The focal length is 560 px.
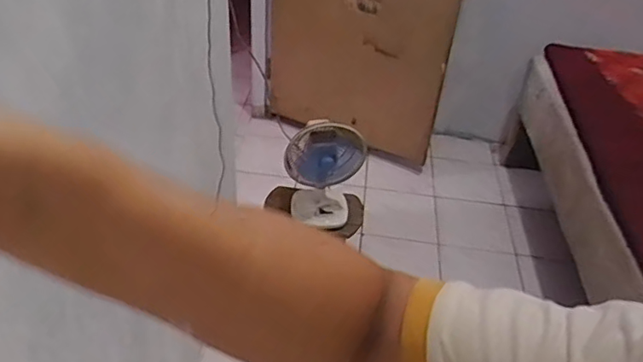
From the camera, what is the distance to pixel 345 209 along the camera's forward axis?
5.360 ft

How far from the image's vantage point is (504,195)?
236.5 cm

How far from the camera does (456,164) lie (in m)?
2.584

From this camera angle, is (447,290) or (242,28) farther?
(242,28)

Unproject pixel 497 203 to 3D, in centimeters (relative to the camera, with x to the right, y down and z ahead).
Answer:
(74.4, 9.6, 235.1)

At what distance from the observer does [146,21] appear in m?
0.998

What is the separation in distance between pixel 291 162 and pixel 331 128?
0.162 m

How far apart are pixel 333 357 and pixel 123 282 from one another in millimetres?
132

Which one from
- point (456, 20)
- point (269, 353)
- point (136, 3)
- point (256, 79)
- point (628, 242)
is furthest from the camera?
point (256, 79)

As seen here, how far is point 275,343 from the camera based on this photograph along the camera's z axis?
0.325 m

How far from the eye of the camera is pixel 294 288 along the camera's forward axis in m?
0.315

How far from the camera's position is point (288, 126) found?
2852 millimetres

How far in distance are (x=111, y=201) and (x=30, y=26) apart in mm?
506

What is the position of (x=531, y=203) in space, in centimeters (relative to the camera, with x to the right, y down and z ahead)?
(87.2, 9.4, 230.8)

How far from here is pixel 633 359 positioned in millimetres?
257

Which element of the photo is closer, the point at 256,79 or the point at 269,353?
the point at 269,353

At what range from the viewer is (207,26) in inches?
48.67

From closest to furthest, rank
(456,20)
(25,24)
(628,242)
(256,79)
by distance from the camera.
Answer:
(25,24) < (628,242) < (456,20) < (256,79)

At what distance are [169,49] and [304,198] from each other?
2.246 ft

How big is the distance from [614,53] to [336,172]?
1398 mm

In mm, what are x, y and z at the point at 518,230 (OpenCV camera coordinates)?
(789, 200, 2233)

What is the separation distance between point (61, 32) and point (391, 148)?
219.5 centimetres

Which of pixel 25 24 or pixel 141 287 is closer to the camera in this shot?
pixel 141 287
